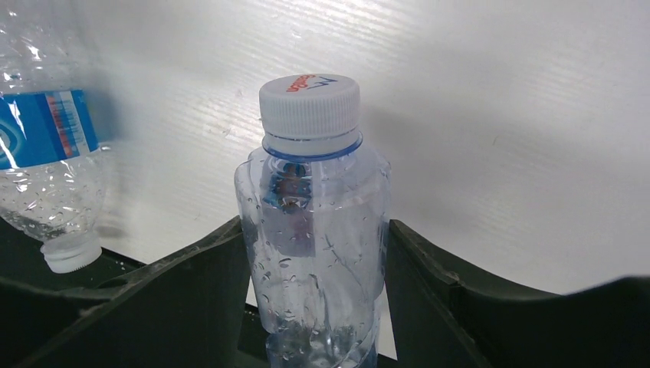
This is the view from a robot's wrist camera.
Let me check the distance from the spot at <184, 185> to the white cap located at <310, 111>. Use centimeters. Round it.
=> About 17 centimeters, straight-line.
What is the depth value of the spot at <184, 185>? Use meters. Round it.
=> 0.24 meters from the camera.
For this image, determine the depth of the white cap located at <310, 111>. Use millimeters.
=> Maybe 94 millimeters.
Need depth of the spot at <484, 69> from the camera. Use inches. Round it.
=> Close to 7 inches.
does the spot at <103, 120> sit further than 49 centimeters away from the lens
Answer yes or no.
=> no
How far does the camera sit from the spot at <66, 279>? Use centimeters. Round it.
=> About 28 centimeters.
